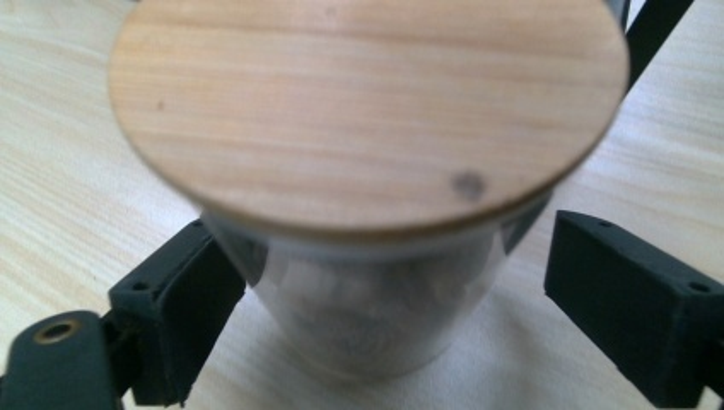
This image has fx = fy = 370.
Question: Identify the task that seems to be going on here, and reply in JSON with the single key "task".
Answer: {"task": "gripping a lidded container"}

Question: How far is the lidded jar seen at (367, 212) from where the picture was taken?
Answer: 4cm

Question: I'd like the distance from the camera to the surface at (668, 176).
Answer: 14cm

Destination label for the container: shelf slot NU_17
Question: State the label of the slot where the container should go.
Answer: The container should go in shelf slot NU_17.

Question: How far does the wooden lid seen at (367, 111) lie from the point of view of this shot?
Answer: 4cm

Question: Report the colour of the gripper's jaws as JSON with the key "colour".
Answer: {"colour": "black"}

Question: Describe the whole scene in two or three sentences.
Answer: A clear container with a round wooden lid stands on a pale wood-grain surface. Black gripper jaws are open on either side of it, and the view is slightly blurry. A dark, bar-like object is partly visible behind the container at the upper right.

